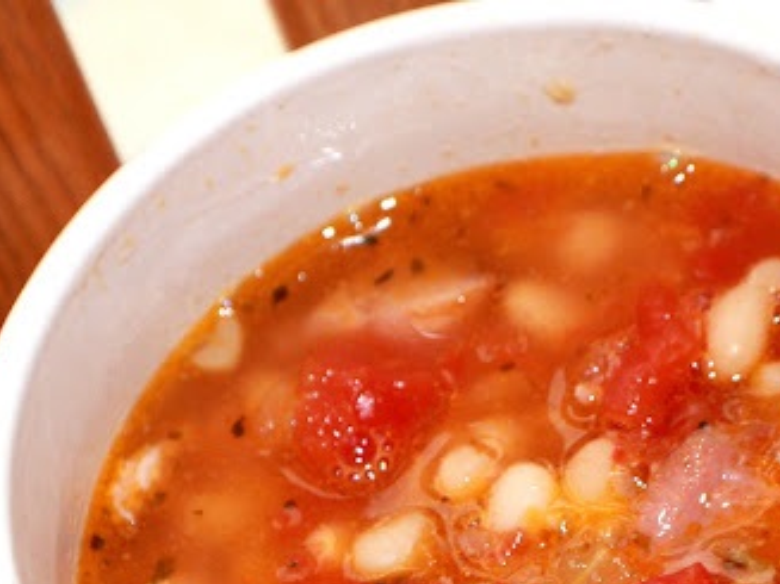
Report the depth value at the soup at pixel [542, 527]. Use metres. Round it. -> Around 0.35 metres
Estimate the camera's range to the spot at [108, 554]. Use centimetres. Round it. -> Around 37 centimetres
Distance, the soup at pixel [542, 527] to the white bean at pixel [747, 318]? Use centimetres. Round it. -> Around 3 centimetres
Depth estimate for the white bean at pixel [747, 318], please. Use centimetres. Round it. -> Around 36 centimetres
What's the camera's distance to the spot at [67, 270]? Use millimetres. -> Around 353 millimetres
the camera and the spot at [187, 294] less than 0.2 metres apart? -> No
